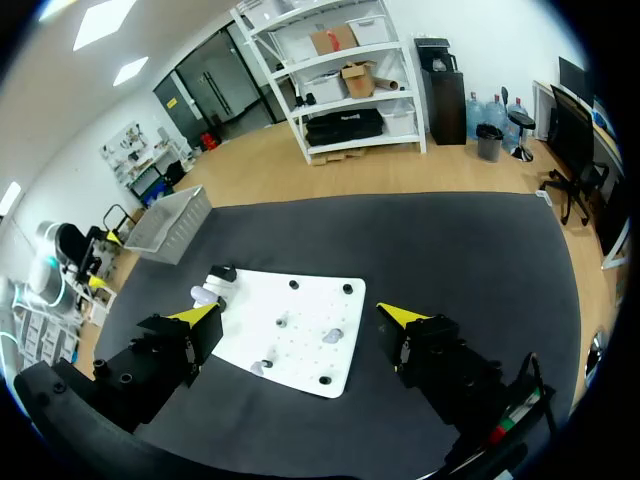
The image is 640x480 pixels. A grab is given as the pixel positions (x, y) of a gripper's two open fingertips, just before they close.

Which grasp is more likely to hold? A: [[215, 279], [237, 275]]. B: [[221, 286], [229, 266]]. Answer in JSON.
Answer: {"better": "B", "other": "too_narrow"}

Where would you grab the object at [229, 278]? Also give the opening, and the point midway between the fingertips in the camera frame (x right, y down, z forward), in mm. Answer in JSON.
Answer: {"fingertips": [[209, 280], [243, 273]], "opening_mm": 84, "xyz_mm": [-148, 80, 363]}

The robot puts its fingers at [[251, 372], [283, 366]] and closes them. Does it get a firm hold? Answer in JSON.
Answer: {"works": true}

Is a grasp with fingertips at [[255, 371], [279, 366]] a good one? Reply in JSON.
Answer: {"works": true}

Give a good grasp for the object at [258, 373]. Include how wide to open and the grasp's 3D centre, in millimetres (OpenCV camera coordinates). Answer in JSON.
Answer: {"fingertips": [[248, 372], [288, 371]], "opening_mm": 59, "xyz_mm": [-51, 179, 227]}

